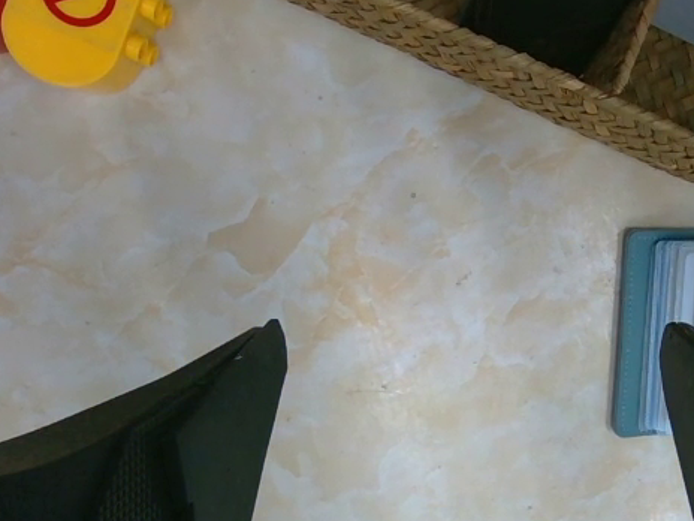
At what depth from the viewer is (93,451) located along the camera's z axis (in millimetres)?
85

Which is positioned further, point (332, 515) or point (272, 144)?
point (332, 515)

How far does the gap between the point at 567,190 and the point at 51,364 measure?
0.24 meters

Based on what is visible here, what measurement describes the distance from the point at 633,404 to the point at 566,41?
17.7 centimetres

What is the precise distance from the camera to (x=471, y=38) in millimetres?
221

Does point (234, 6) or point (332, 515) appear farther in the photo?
point (332, 515)

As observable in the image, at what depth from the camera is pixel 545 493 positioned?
313 mm

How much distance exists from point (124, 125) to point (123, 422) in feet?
0.69

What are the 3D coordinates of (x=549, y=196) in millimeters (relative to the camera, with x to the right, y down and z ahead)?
(94, -30, 289)

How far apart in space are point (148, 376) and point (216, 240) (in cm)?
6.6

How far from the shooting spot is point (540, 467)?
0.31m

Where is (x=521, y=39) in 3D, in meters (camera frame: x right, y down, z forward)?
(0.069, -0.088, 0.249)

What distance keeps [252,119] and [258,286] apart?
0.07m

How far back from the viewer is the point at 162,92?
280mm

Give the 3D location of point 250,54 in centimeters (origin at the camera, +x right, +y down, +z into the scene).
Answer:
(-3.8, -8.5, 27.8)

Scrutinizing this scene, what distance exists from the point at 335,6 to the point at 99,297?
154mm

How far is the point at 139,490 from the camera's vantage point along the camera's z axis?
3.61 inches

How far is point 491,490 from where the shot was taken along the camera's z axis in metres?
0.31

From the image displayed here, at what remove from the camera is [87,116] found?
28.1cm

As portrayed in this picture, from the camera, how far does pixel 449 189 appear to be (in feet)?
0.95
